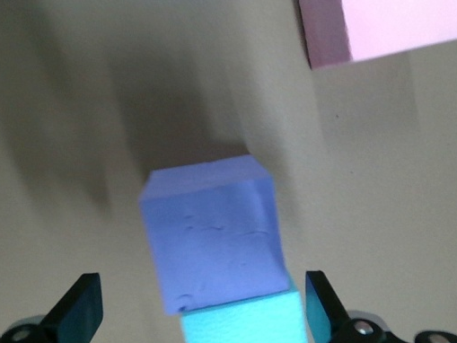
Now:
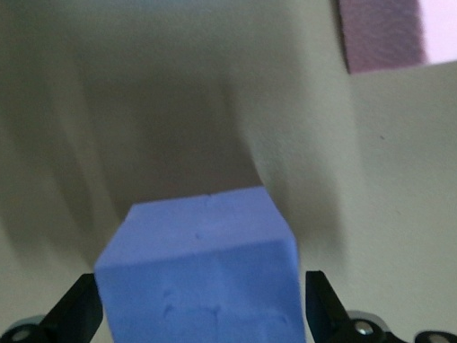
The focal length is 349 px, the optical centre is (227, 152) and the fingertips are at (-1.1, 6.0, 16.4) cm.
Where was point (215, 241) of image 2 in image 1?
[220, 183]
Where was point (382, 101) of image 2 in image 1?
[335, 88]
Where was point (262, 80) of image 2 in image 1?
[247, 73]
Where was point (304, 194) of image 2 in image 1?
[280, 160]
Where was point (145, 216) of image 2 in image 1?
[165, 175]
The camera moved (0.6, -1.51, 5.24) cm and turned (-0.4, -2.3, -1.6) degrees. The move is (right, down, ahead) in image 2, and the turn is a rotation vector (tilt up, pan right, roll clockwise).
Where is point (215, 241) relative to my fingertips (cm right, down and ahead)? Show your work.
In image 1: (220, 183)
Lens distortion: small
With the camera's turn undone = (220, 183) rotated by (0.4, 2.3, 1.6) degrees = (233, 181)
Disparity in y = 181 - 241 = -60 px
Pixels from centre = 181 - 152 = 29 px
Depth = (focal length * move down - pixels from centre * move ahead) / disparity = (349 * (-1.51) - 29 * 5.24) / (-60) = (-526.99 - 151.96) / (-60) = -678.95 / (-60) = 11.3 cm
Right of the camera = (x - centre x) * depth / focal length = (215 - 227) * 11.3 / 349 = -0.4 cm
Down from the camera = (y - centre y) * depth / focal length = (241 - 152) * 11.3 / 349 = 2.9 cm
Offset = (right, down, depth) - fingertips = (-0.4, 2.9, 11.3) - (-1.1, 6.0, 16.4) = (0.7, -3.1, -5.1) cm
Is that point where the fingertips would close? no
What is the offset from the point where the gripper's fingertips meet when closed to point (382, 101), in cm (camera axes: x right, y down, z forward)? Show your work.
In image 1: (335, 88)
Lens distortion: small
With the camera's turn undone = (335, 88) rotated by (0.4, 2.3, 1.6) degrees = (353, 88)
Disparity in x = 353 - 382 = -29 px
Pixels from centre = 353 - 227 = 126 px
Depth = (focal length * move right - pixels from centre * move ahead) / disparity = (349 * 0.6 - 126 * 5.24) / (-29) = (209.4 - 660.24) / (-29) = -450.84 / (-29) = 15.5 cm
Right of the camera = (x - centre x) * depth / focal length = (382 - 227) * 15.5 / 349 = 6.9 cm
Down from the camera = (y - centre y) * depth / focal length = (101 - 152) * 15.5 / 349 = -2.3 cm
Offset = (right, down, depth) - fingertips = (6.9, -2.3, 15.5) - (-1.1, 6.0, 16.4) = (8.0, -8.3, -0.9) cm
Is that point where the fingertips would close? no
